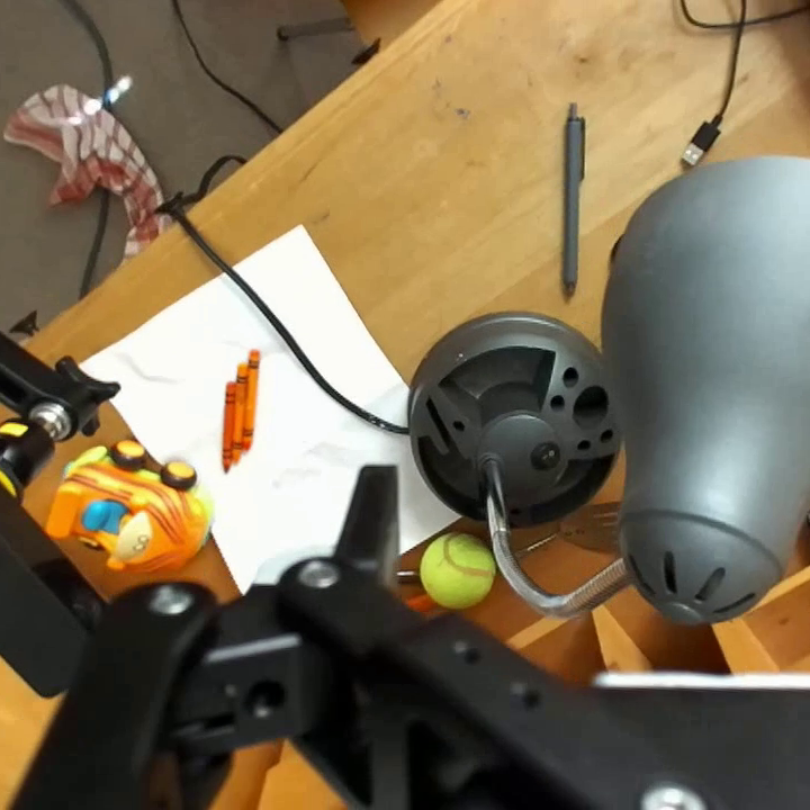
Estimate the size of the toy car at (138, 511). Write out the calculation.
Physical size ≈ 11.9 cm
Edge pixels: (63, 478), (204, 540)
Apparent size = √((204 - 63)² + (540 - 478)²) = 154 px
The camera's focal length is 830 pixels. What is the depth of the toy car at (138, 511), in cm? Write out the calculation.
Distance from the camera = focal length · physical size / apparent size = 830 · 11.9 / 154 = 64.1 cm
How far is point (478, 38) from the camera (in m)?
0.572
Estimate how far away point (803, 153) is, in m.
0.602
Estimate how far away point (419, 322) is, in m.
0.648
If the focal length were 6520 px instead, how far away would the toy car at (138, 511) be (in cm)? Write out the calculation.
Distance from the camera = focal length · physical size / apparent size = 6520 · 11.9 / 154 = 503.8 cm
